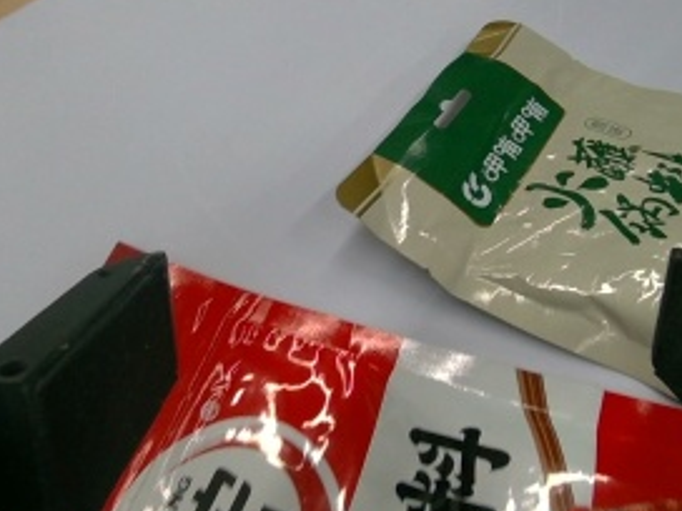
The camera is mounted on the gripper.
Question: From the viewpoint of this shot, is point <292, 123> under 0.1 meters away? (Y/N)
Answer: N

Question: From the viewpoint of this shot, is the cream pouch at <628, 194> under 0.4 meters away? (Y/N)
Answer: Y

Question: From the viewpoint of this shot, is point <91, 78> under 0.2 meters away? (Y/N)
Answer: N

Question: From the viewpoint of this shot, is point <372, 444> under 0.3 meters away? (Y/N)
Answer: Y

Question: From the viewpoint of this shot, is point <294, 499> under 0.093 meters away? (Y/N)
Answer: N

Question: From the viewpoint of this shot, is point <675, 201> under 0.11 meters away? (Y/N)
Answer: N

